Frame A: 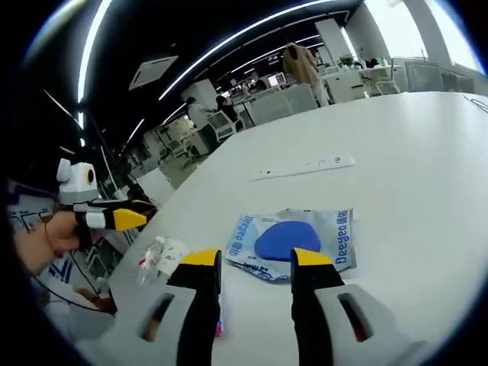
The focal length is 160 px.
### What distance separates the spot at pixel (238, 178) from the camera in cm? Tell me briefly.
About 53.2 centimeters from the camera.

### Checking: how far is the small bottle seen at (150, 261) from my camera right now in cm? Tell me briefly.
29.0 centimeters.

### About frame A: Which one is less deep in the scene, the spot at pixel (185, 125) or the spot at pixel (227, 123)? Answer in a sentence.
That would be the spot at pixel (227, 123).

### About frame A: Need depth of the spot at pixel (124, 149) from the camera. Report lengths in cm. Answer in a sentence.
The depth is 415.2 centimeters.

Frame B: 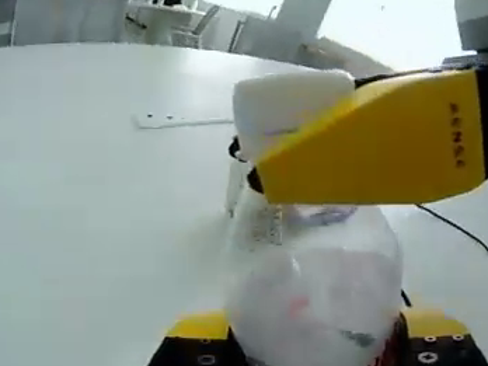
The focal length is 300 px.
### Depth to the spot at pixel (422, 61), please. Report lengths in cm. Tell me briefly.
Around 204.4 centimeters.

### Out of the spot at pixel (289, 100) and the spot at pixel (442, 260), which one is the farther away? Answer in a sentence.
That's the spot at pixel (442, 260).

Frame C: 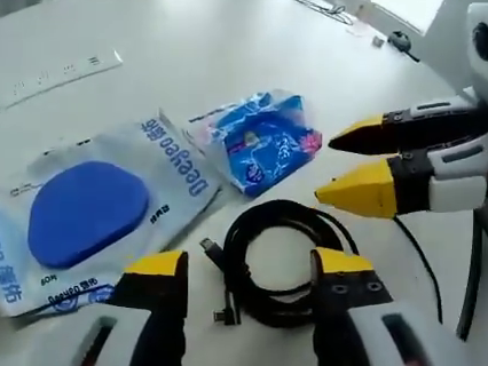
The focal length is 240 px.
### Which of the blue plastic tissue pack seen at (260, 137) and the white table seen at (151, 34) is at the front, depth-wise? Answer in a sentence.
The blue plastic tissue pack is nearer the lens.

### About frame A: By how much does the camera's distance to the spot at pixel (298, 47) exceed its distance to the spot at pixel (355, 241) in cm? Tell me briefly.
About 162.7 centimeters.

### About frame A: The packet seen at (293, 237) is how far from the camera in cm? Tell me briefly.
Looks like 23.6 centimeters.

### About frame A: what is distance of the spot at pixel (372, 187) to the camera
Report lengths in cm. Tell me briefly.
Roughly 24.6 centimeters.

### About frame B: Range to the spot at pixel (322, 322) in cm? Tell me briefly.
About 7.0 centimeters.

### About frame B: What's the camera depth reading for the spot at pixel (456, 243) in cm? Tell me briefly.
About 37.9 centimeters.

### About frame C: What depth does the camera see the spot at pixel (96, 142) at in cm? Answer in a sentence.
The camera is 18.8 centimeters from the spot at pixel (96, 142).

